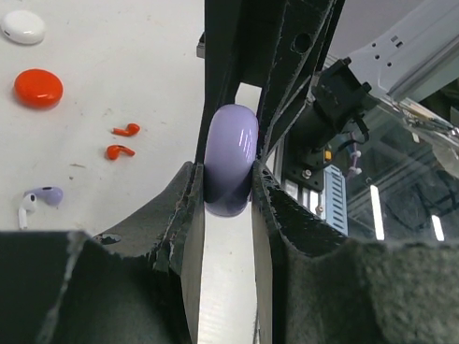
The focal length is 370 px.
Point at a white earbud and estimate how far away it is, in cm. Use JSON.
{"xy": [27, 207], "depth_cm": 33.4}
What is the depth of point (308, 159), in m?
0.560
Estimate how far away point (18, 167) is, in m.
0.357
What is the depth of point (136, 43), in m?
0.548
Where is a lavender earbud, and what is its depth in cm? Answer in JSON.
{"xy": [231, 147], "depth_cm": 14.0}
